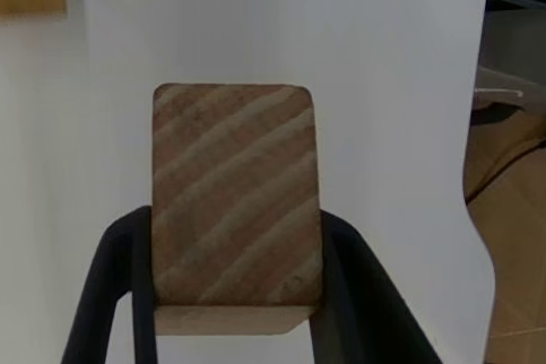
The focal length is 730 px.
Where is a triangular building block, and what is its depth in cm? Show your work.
Pixel: (235, 197)
Endpoints: (152, 209), (320, 209)
Span in pixels = 320 − 152 = 168 px
True span ≈ 2.4 cm
Distance from the camera = focal length × true span ÷ span in pixels = 730 × 2.4 ÷ 168 = 10.4 cm
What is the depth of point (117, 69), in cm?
25.5
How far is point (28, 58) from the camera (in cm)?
24.8
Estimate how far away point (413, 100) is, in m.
0.278
